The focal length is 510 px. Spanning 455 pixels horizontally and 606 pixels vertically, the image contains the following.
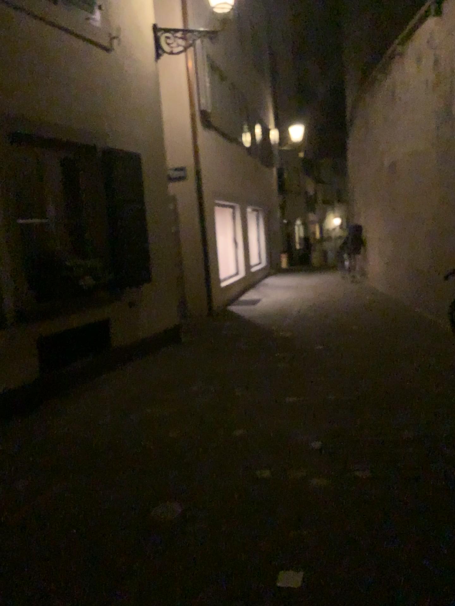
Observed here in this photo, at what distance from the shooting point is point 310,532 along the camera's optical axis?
8.26 ft

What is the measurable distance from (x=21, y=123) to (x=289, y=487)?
12.6 ft

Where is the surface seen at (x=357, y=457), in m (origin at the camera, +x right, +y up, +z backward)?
(0.83, -1.02, -3.25)

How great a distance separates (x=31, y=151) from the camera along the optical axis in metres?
4.68

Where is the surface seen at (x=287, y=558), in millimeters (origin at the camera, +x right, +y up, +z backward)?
(274, -1196, -2334)

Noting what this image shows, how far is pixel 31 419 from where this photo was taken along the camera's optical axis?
13.9 ft

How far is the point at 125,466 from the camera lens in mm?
3385

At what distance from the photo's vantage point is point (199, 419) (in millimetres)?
4168

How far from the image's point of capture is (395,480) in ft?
9.57

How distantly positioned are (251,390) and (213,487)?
69.6 inches

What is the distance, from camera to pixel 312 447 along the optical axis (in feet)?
11.4

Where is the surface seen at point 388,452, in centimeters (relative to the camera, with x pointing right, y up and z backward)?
(104, -100, -328)

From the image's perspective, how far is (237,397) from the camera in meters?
4.62

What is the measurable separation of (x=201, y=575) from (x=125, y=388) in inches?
110

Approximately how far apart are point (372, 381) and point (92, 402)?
8.32 feet

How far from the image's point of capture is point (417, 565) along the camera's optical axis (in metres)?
2.24
